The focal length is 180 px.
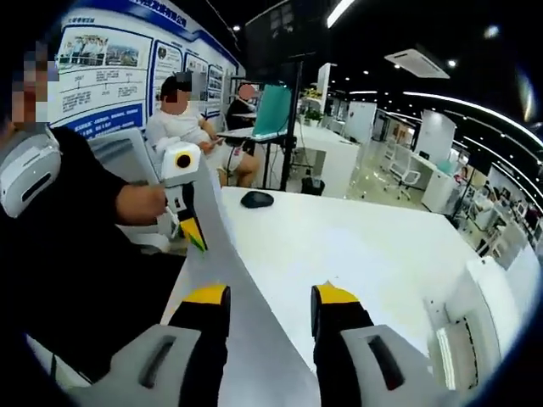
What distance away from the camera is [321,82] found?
2795mm

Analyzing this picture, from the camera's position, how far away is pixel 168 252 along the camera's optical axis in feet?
1.650

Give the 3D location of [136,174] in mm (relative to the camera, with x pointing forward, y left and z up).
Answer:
(541, 521, 124)

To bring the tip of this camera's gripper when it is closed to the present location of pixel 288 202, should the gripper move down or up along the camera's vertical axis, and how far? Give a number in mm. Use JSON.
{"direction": "up", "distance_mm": 68}

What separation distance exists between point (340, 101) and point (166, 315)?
6.195 m

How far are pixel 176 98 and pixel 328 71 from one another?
9.782 feet

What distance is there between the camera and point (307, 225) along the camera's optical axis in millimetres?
492

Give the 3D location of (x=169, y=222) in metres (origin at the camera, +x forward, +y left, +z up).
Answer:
(0.728, 0.467, -0.076)

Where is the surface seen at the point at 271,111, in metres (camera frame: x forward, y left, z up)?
(0.737, -0.002, 0.433)

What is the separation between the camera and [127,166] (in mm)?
502

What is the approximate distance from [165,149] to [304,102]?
3.620 meters

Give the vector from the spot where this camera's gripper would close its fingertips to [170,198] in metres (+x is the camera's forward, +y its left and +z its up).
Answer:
(0.115, 0.165, 0.067)

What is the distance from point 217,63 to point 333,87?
12.286ft

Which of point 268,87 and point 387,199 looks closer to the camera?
point 268,87

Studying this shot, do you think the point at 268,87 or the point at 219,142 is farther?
the point at 219,142

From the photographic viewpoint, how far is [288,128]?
83.9 centimetres

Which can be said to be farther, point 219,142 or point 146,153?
point 219,142

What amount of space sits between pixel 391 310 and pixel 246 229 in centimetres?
40.5

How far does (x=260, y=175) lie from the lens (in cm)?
191.3

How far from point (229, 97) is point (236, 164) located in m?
3.912

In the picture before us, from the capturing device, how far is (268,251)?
398 millimetres

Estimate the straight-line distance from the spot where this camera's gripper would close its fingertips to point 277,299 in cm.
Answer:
20.3

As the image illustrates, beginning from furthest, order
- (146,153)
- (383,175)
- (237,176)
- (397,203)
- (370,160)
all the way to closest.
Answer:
(370,160) → (383,175) → (397,203) → (237,176) → (146,153)

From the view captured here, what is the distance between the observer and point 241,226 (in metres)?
0.461

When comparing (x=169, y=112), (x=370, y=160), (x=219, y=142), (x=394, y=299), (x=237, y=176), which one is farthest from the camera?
(x=370, y=160)

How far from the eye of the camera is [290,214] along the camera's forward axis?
53.3 cm

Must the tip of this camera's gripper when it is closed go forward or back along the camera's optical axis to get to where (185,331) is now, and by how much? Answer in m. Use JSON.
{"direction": "back", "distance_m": 0.072}
